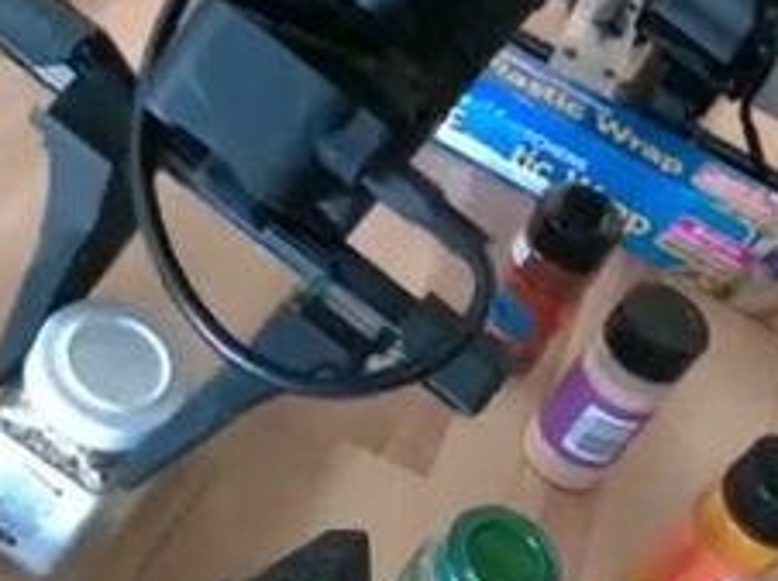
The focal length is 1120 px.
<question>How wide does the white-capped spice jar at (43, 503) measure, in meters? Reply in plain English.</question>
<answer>The white-capped spice jar at (43, 503) measures 0.039 m across.</answer>
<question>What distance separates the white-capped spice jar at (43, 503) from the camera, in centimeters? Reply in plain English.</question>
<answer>The white-capped spice jar at (43, 503) has a depth from the camera of 34.3 cm.</answer>
